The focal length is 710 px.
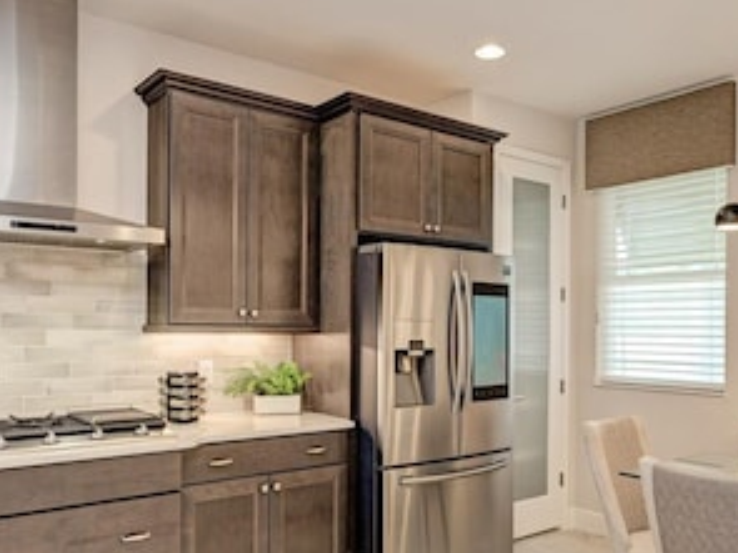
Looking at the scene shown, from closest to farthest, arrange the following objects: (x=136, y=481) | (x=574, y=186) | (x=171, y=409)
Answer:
(x=136, y=481) → (x=171, y=409) → (x=574, y=186)

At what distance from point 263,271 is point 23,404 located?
127cm

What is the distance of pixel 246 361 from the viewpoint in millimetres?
3994

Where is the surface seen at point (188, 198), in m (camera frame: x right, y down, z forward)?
(-0.86, -0.36, 3.54)

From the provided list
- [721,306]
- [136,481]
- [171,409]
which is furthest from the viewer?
[721,306]

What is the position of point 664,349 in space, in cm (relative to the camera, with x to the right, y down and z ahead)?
(193, 48, 448)

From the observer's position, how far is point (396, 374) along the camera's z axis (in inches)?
140

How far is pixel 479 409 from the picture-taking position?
3.84 metres

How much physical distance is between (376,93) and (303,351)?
69.4 inches

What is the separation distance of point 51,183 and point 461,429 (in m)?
2.30

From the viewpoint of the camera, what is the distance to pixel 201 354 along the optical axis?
12.7 ft

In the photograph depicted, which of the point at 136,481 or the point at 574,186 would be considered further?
the point at 574,186

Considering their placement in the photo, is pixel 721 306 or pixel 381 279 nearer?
pixel 381 279

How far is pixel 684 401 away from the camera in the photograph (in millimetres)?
4308

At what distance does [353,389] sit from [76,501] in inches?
55.2

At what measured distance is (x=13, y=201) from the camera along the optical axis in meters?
3.17

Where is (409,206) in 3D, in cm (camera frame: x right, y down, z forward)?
(23, -37, 390)

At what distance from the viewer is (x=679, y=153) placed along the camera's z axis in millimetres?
4382

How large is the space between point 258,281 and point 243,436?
85cm

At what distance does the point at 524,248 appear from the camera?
15.9 feet

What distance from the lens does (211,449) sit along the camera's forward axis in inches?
125

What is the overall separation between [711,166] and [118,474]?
365 centimetres
